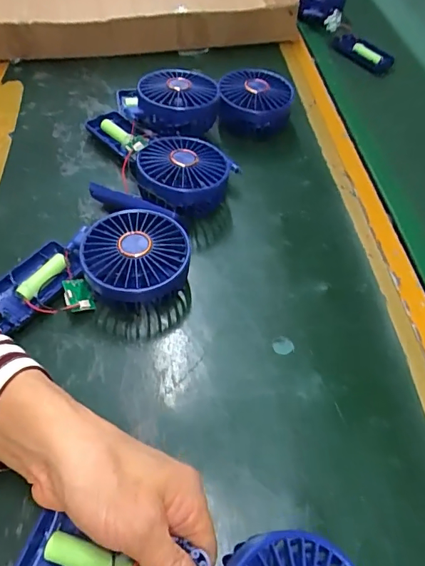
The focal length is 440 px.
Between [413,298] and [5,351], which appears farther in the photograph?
[413,298]

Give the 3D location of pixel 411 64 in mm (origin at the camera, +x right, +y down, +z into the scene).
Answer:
(293, -322, 655)

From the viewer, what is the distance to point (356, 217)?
454mm

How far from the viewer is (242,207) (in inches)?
18.84

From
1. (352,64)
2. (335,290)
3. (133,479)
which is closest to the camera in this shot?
(133,479)

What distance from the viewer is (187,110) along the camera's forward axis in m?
0.464

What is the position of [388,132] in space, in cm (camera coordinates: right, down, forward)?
(30.4, -25.8, 76.5)

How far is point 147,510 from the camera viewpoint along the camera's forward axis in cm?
20.2

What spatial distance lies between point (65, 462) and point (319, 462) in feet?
0.579

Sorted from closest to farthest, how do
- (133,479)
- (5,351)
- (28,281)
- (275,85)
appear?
(133,479) < (5,351) < (28,281) < (275,85)

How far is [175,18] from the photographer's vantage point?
0.603m

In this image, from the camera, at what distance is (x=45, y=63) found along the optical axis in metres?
0.595

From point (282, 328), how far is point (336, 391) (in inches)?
2.58

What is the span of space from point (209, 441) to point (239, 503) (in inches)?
1.71

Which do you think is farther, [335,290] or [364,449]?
[335,290]

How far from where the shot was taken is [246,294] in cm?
39.4

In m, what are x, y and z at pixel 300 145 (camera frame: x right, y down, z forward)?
(0.106, -0.166, 0.536)

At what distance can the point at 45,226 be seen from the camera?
1.392 ft

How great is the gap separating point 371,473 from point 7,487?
9.50 inches

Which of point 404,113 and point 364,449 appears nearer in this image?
point 364,449

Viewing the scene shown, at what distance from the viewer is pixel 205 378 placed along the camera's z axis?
1.112ft

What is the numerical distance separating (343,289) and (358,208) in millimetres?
110

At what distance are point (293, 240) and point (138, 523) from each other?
298 mm
